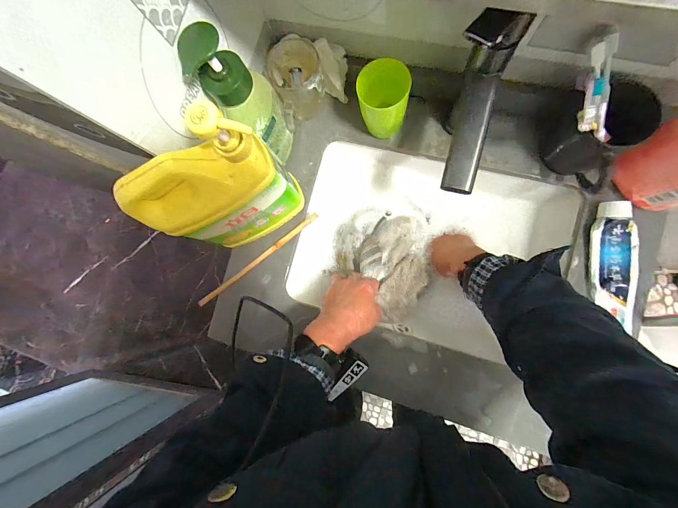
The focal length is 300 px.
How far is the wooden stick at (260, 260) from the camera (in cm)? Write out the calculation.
Endpoints: (199, 306), (317, 214)
Physical size ≈ 24.1 cm
Size in pixels = sqrt((317 - 199)^2 + (306 - 214)^2) = 150 px
Depth = focal length * physical size / size in pixels = 300 * 24.1 / 150 = 48.2 cm
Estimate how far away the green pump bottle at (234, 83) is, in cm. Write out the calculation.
Endpoints: (179, 35), (291, 150)
Physical size ≈ 20.8 cm
Size in pixels = sqrt((291 - 179)^2 + (150 - 35)^2) = 161 px
Depth = focal length * physical size / size in pixels = 300 * 20.8 / 161 = 38.8 cm
